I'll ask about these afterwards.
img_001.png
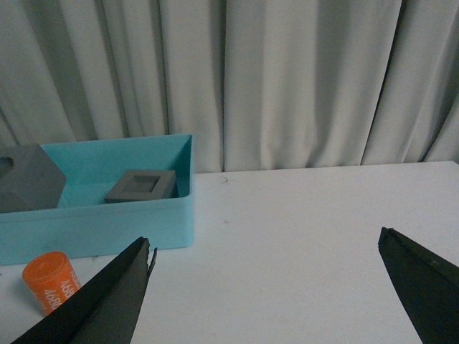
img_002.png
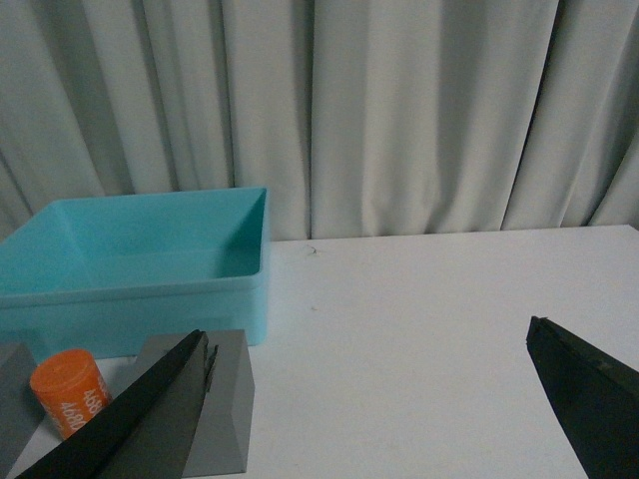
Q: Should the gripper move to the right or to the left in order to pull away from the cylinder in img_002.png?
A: Right
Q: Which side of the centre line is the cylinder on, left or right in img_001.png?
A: Left
